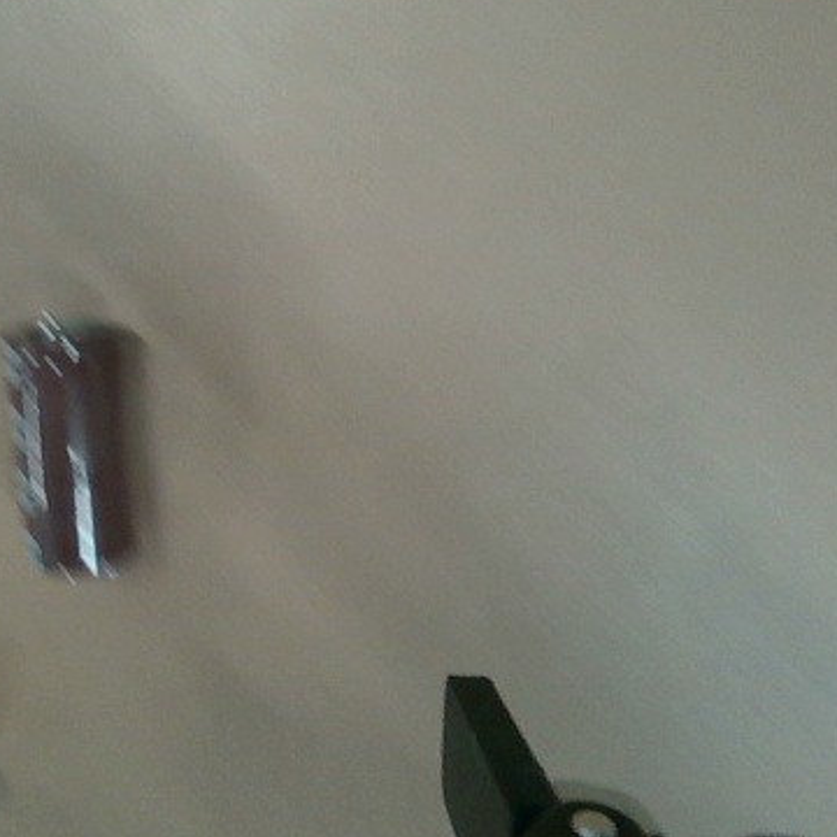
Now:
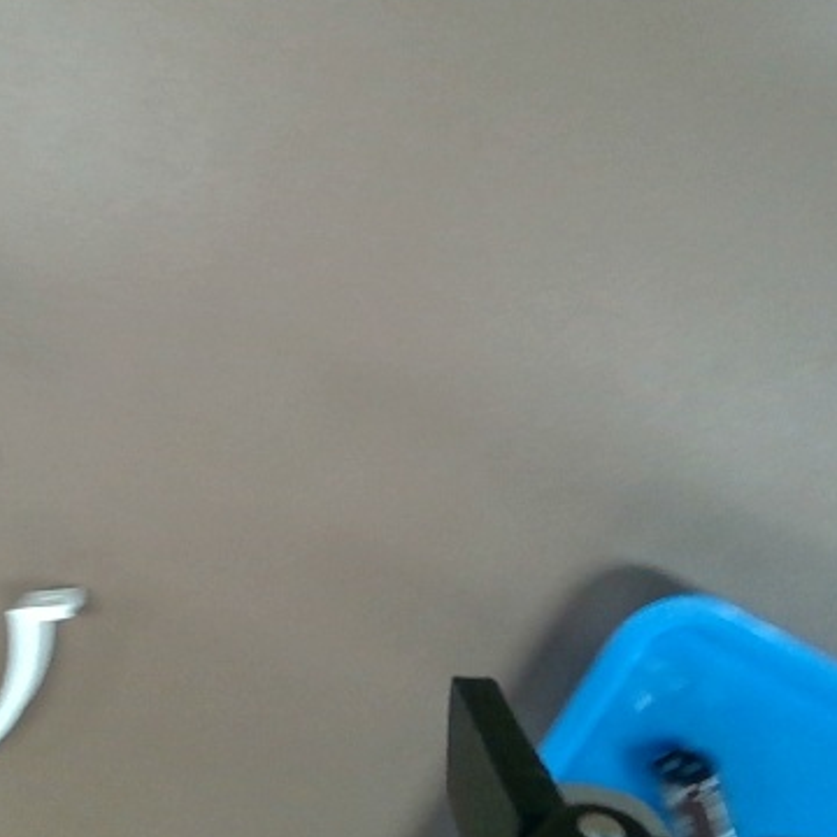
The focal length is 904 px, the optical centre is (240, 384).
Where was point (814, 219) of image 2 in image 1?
out of view
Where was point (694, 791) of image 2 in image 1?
out of view
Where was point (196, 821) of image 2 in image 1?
out of view
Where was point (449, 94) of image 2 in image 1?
out of view
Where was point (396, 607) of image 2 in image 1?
out of view
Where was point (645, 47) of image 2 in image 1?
out of view
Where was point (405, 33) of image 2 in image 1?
out of view
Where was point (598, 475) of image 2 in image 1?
out of view
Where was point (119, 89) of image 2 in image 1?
out of view
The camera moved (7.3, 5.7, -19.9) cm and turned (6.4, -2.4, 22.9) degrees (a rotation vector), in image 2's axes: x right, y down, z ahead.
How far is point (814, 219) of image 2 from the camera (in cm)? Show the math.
In image 1: out of view, so can't triangulate
Estimated depth ≈ 41.0 cm
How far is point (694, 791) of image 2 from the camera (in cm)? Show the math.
In image 1: out of view, so can't triangulate
Estimated depth ≈ 42.1 cm
